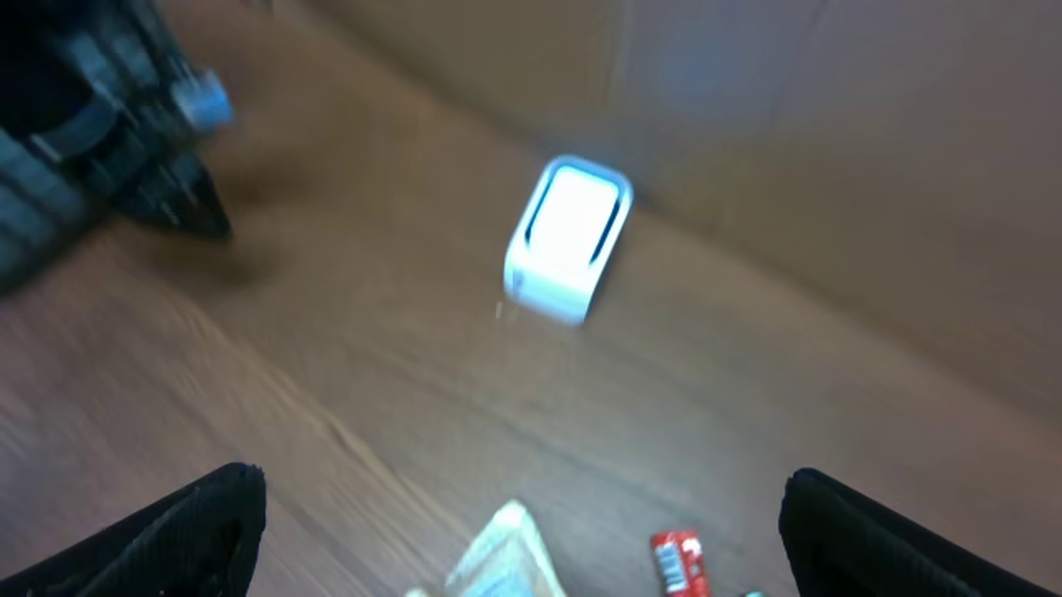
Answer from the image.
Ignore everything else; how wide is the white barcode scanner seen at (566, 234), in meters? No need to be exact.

0.09 meters

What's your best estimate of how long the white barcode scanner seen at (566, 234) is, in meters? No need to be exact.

0.15 meters

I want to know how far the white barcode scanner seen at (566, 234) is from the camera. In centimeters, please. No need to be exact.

50 centimeters

